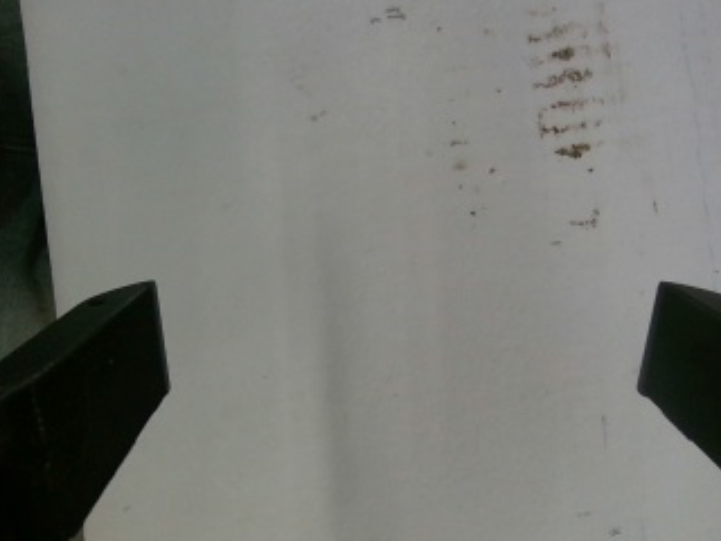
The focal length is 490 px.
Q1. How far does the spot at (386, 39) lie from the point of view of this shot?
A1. Depth: 221 millimeters.

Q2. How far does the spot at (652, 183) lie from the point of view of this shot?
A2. Depth: 230 millimeters.

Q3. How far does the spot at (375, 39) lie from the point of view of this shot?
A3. Depth: 220 millimeters.

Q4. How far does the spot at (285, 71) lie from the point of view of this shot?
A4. Depth: 217 millimeters.

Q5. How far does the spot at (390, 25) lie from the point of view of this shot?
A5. Depth: 221 millimeters.

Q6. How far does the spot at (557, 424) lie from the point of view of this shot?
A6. Depth: 227 millimeters.

